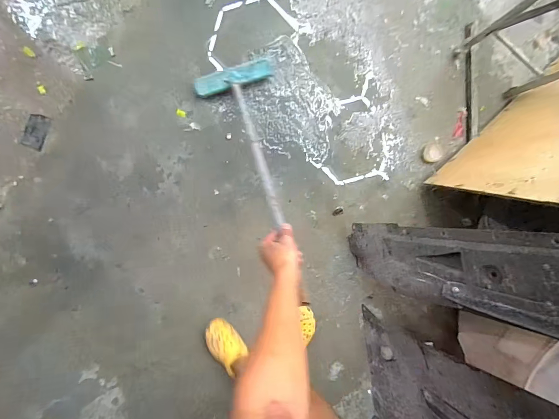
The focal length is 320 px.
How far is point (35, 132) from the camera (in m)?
1.063
